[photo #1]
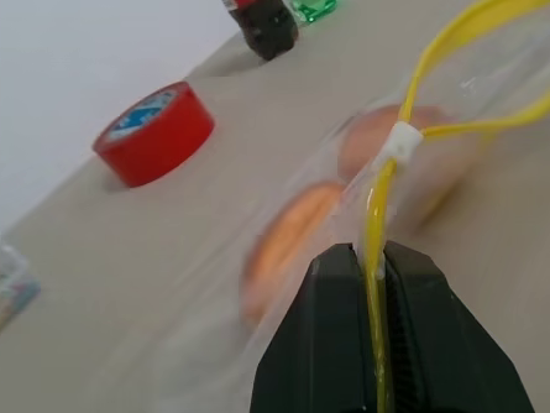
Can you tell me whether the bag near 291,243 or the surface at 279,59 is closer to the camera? The bag near 291,243
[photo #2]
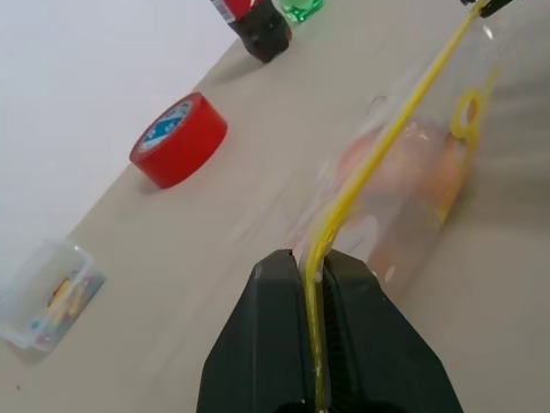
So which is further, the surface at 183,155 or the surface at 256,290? The surface at 183,155
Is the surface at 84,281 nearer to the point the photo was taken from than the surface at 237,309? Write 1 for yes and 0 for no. 0
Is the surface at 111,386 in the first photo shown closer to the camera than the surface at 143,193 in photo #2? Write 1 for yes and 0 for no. 1
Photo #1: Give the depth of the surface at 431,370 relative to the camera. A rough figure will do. 6 cm
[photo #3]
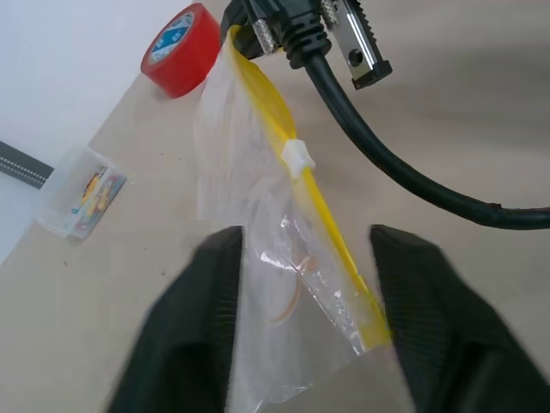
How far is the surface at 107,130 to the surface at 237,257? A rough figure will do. 56 cm
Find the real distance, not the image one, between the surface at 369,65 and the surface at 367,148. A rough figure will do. 4 cm
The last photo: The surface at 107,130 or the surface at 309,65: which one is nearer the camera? The surface at 309,65
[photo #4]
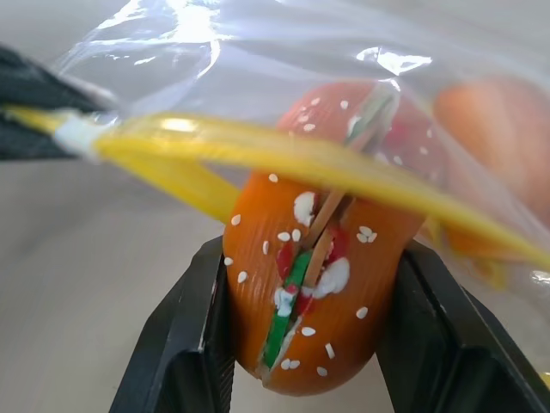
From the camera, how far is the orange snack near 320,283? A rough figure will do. 6 cm
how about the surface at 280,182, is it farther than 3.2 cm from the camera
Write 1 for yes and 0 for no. 1
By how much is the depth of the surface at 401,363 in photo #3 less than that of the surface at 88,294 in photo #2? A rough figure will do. 35 cm
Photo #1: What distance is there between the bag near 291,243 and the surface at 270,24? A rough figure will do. 40 cm
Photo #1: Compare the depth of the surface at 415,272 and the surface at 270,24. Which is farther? The surface at 270,24
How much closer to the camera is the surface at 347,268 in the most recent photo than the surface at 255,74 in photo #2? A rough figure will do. 54 cm
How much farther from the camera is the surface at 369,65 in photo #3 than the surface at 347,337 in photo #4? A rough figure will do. 6 cm
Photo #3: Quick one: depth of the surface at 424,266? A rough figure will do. 7 cm
